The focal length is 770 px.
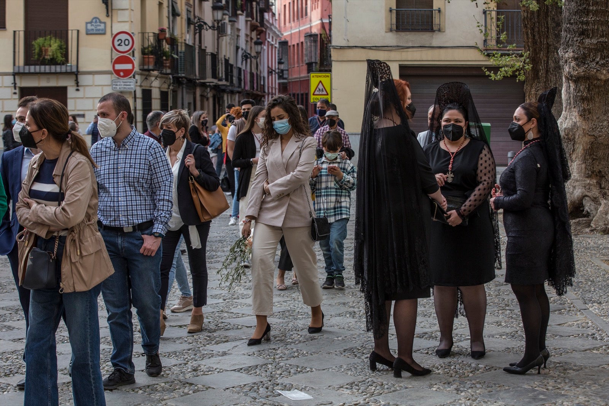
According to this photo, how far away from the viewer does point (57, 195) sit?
13.3 ft

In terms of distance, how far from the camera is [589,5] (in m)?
11.5

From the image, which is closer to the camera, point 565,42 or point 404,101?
point 404,101

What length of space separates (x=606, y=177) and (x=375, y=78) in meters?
8.58

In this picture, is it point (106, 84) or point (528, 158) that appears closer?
point (528, 158)

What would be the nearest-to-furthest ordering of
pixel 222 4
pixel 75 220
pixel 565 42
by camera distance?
pixel 75 220, pixel 565 42, pixel 222 4

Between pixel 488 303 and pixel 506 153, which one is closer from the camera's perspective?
pixel 488 303

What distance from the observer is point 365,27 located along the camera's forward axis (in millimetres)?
27359

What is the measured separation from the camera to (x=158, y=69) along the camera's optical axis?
28266mm

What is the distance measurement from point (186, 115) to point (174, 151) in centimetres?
33

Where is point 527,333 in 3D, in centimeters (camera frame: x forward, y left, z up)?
(523, -151, -88)

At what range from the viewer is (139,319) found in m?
5.26

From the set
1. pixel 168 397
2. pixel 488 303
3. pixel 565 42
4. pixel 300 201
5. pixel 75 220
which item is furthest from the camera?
pixel 565 42

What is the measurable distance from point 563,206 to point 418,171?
105 cm

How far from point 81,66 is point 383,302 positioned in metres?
23.1

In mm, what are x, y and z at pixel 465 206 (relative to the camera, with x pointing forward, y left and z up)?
(5414, -1128, -24)

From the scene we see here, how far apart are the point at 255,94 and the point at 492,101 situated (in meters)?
31.4

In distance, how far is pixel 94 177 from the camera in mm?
4207

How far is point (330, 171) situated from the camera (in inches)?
311

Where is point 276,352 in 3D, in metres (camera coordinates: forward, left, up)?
(5.86, 0.21, -1.13)

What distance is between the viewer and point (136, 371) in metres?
5.40

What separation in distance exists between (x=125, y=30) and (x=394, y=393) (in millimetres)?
24010

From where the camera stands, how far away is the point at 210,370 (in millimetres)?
5398
